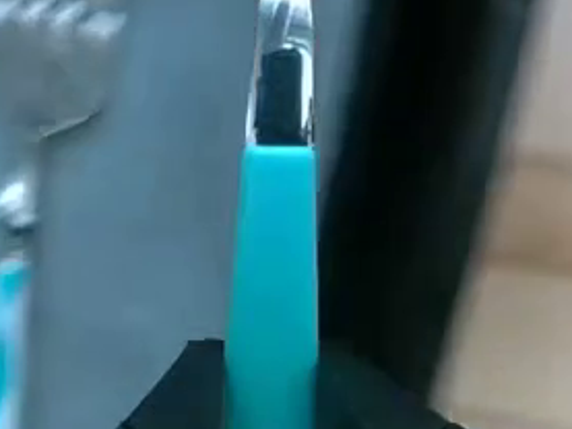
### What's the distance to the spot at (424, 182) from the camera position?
The estimated depth of the spot at (424, 182) from the camera is 13.4 centimetres.

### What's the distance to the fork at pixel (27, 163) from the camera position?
The estimated depth of the fork at pixel (27, 163) from the camera is 13.6 centimetres.

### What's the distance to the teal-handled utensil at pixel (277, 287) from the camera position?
The estimated depth of the teal-handled utensil at pixel (277, 287) from the camera is 9.6 centimetres.

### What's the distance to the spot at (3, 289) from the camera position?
The estimated depth of the spot at (3, 289) from the camera is 13.5 centimetres.

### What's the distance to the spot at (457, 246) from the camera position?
The estimated depth of the spot at (457, 246) from the camera is 13.5 centimetres.

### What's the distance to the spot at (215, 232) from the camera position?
The estimated depth of the spot at (215, 232) from the camera is 13.8 centimetres.

